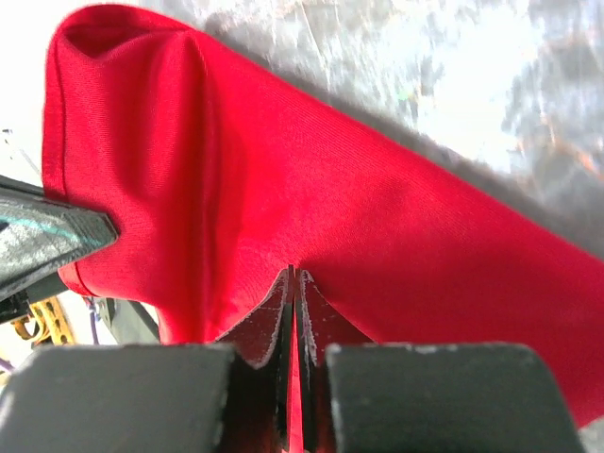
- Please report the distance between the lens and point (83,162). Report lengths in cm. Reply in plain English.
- I'd say 14.7 cm.
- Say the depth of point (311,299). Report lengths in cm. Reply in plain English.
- Roughly 11.1 cm.
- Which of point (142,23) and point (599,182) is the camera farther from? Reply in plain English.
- That's point (142,23).
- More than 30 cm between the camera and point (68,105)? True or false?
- false
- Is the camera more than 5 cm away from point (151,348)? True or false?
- false
